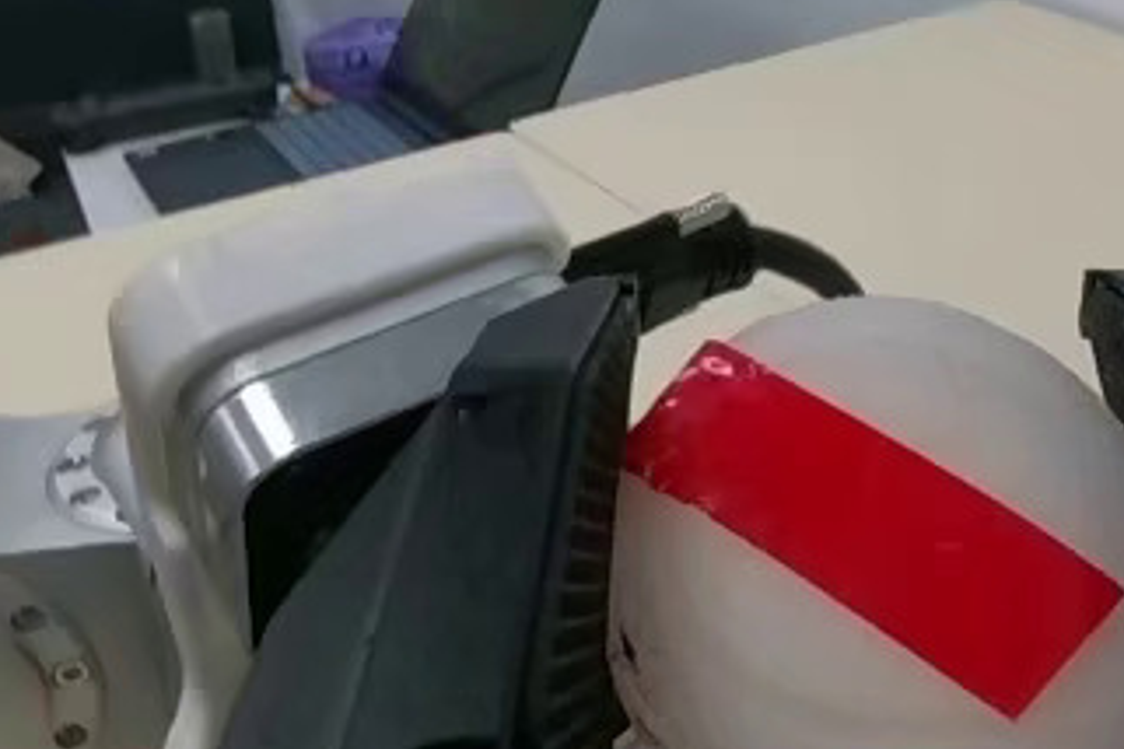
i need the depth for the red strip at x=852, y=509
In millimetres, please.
Its depth is about 80 mm.

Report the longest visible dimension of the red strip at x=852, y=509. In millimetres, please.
I'd guess 29 mm.

